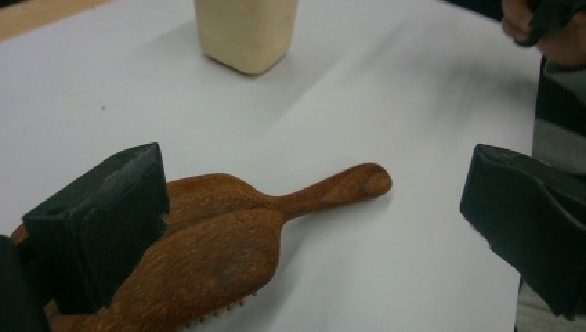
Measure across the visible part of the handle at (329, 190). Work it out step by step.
Real size ≈ 2.1 cm
Edge pixels: (326, 178), (333, 206)
Size in pixels = √((333 − 326)² + (206 − 178)²) = 29 px
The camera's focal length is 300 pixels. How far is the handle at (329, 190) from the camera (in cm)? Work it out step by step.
Depth = focal length × real size / size in pixels = 300 × 2.1 / 29 = 21.7 cm
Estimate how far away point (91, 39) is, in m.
0.318
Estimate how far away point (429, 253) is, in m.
0.223
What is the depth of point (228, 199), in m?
0.180
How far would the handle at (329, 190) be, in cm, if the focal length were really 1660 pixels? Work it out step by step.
Depth = focal length × real size / size in pixels = 1660 × 2.1 / 29 = 120.2 cm
